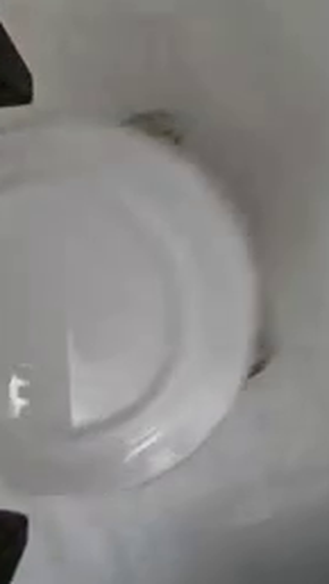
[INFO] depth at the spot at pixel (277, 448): 0.198 m
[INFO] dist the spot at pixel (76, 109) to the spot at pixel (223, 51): 0.041 m
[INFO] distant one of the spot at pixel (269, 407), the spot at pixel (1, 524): The spot at pixel (269, 407)
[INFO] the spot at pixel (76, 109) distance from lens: 0.190 m
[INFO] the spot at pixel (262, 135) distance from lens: 0.188 m
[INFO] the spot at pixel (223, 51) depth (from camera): 0.186 m
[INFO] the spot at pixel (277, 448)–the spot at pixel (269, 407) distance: 0.011 m
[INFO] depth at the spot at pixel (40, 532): 0.206 m
